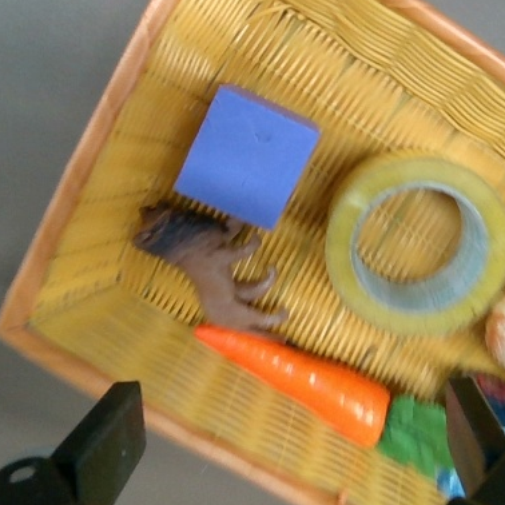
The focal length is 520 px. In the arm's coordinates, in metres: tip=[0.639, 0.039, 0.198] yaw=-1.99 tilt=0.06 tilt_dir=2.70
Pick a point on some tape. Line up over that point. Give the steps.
Tape: pixel (438, 303)
Going straight down, the gripper lands at: (312, 237)
Error right in the image ~ 0.079 m
Error up in the image ~ -0.035 m
Image right, in the arm's axes = (cos(yaw), sin(yaw)) = (cos(-1.99), sin(-1.99)) = (-0.407, -0.913)
Image up, in the arm's axes = (-sin(yaw), cos(yaw)) = (0.913, -0.407)
Move = error right * image right + error up * image up = 0.079 * (-0.407, -0.913) + (-0.035) * (0.913, -0.407) = (-0.064, -0.058) m
Target = tip + move = (0.639, 0.039) + (-0.064, -0.058) = (0.575, -0.019) m
Length of the move = sqrt((-0.064)**2 + (-0.058)**2) = 0.086 m
Lined up to begin with (within 0.02 m)? 0.086 >= 0.02, so no
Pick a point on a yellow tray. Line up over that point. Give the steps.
Yellow tray: pixel (263, 6)
Going straight down, the gripper lands at: (312, 237)
Error right in the image ~ -0.027 m
Error up in the image ~ 0.148 m
Image right, in the arm's axes = (cos(yaw), sin(yaw)) = (cos(-1.99), sin(-1.99)) = (-0.407, -0.913)
Image up, in the arm's axes = (-sin(yaw), cos(yaw)) = (0.913, -0.407)
Move = error right * image right + error up * image up = -0.027 * (-0.407, -0.913) + 0.148 * (0.913, -0.407) = (0.146, -0.036) m
Target = tip + move = (0.639, 0.039) + (0.146, -0.036) = (0.785, 0.003) m
Length of the move = sqrt(0.146**2 + (-0.036)**2) = 0.150 m
Lined up to begin with (within 0.02 m)? 0.150 >= 0.02, so no
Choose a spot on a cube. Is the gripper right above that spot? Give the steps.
Cube: pixel (251, 150)
Going straight down, the gripper lands at: (312, 237)
Error right in the image ~ -0.030 m
Error up in the image ~ 0.064 m
Image right, in the arm's axes = (cos(yaw), sin(yaw)) = (cos(-1.99), sin(-1.99)) = (-0.407, -0.913)
Image up, in the arm's axes = (-sin(yaw), cos(yaw)) = (0.913, -0.407)
Move = error right * image right + error up * image up = -0.030 * (-0.407, -0.913) + 0.064 * (0.913, -0.407) = (0.071, 0.001) m
Target = tip + move = (0.639, 0.039) + (0.071, 0.001) = (0.710, 0.040) m
Length of the move = sqrt(0.071**2 + 0.001**2) = 0.071 m
Lined up (within 0.02 m)? 0.071 >= 0.02, so no
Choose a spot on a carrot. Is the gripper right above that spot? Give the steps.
Carrot: pixel (346, 400)
Going straight down, the gripper lands at: (312, 237)
Error right in the image ~ 0.022 m
Error up in the image ~ -0.105 m
Image right, in the arm's axes = (cos(yaw), sin(yaw)) = (cos(-1.99), sin(-1.99)) = (-0.407, -0.913)
Image up, in the arm's axes = (-sin(yaw), cos(yaw)) = (0.913, -0.407)
Move = error right * image right + error up * image up = 0.022 * (-0.407, -0.913) + (-0.105) * (0.913, -0.407) = (-0.105, 0.023) m
Target = tip + move = (0.639, 0.039) + (-0.105, 0.023) = (0.534, 0.062) m
Length of the move = sqrt((-0.105)**2 + 0.023**2) = 0.107 m
Lined up (within 0.02 m)? 0.107 >= 0.02, so no
